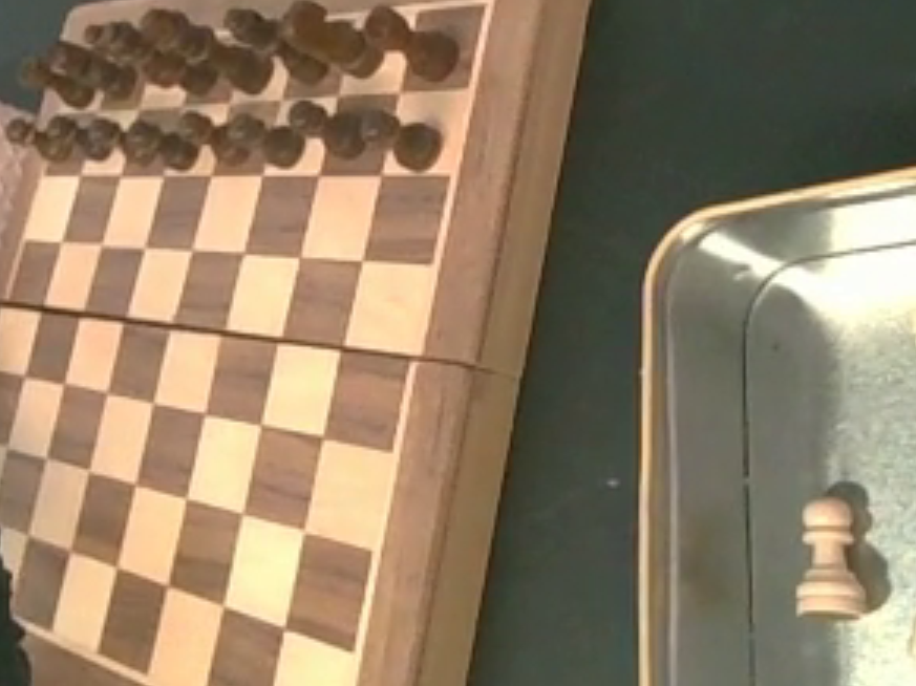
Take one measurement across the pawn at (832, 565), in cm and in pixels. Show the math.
Physical span: about 2.7 cm
Edges: (832, 498), (832, 618)
Apparent span = 618 - 498 = 120 px
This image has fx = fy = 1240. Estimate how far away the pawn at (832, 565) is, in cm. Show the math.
Distance = focal length * physical span / apparent span = 1240 * 2.7 / 120 = 27.9 cm
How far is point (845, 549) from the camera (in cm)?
29.9
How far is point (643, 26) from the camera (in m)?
0.393
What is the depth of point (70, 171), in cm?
53.9
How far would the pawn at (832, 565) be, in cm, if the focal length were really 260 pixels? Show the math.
Distance = focal length * physical span / apparent span = 260 * 2.7 / 120 = 5.8 cm
